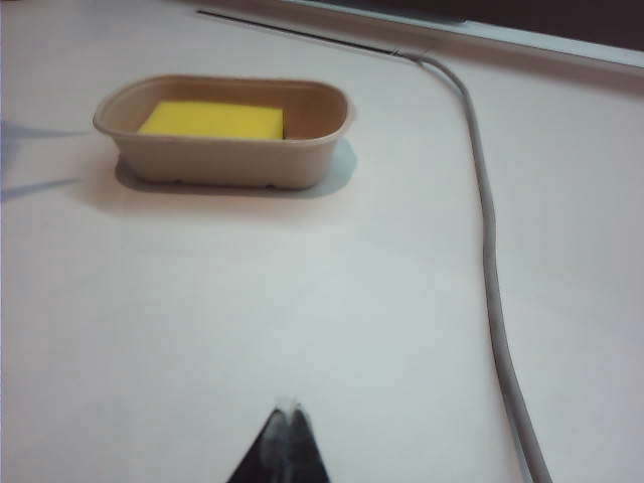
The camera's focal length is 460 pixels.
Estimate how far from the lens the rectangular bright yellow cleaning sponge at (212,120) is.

Roughly 37.3 cm from the viewpoint.

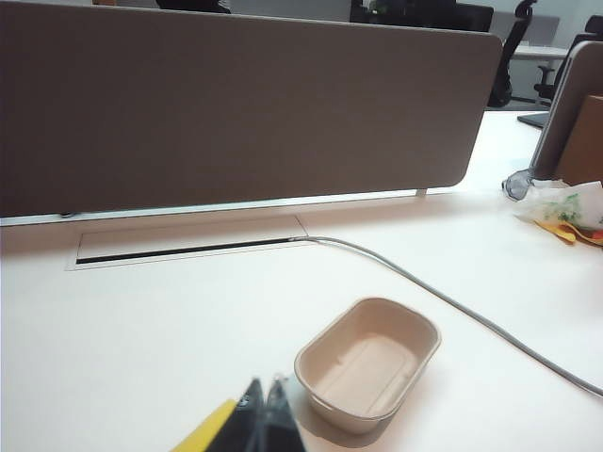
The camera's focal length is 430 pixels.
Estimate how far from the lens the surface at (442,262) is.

Roughly 74.1 cm from the viewpoint.

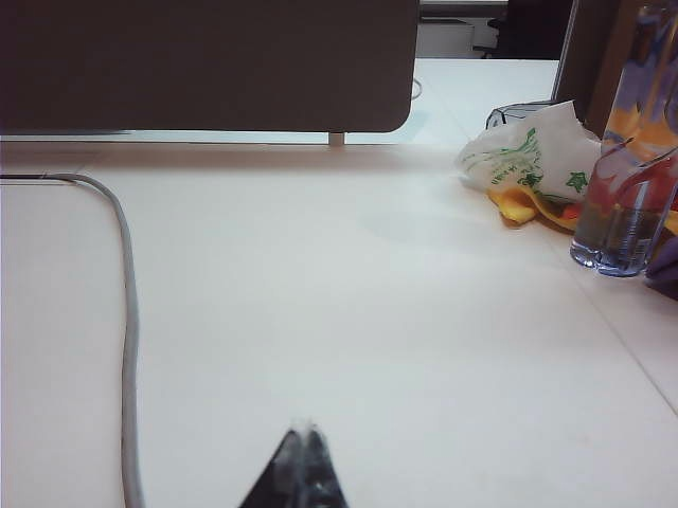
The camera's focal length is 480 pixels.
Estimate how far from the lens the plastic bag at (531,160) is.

Roughly 49.8 cm from the viewpoint.

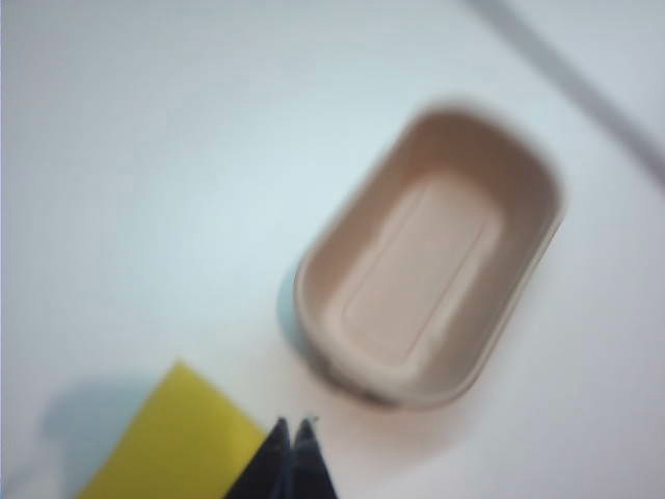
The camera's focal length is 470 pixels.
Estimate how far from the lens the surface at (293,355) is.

Roughly 29.3 cm from the viewpoint.

